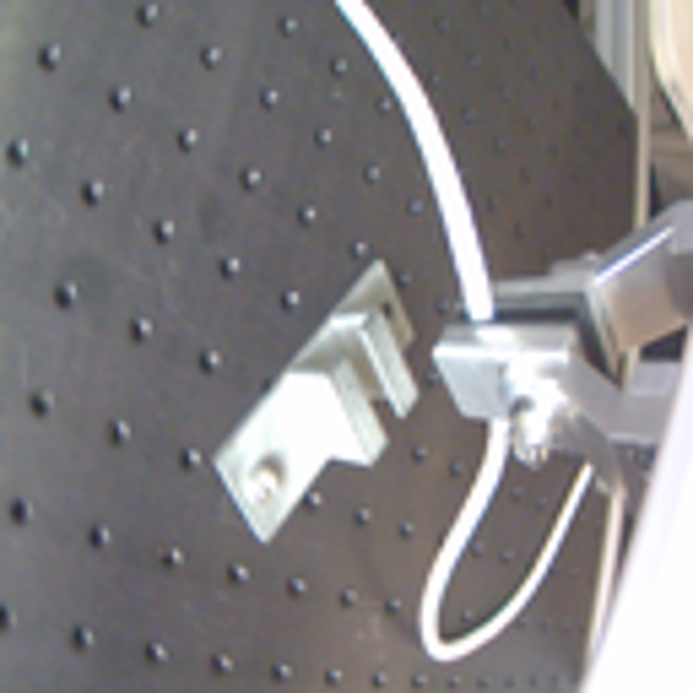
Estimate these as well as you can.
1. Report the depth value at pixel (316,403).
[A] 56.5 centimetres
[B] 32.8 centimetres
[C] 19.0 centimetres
[C]
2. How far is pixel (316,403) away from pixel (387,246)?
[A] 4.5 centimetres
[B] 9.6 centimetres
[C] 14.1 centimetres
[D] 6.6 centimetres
[D]
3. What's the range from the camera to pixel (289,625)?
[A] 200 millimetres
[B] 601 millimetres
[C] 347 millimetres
[A]
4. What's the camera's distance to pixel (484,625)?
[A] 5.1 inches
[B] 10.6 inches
[B]
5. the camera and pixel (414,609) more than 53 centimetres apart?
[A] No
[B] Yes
[A]
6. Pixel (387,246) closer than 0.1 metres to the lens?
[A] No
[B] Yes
[A]
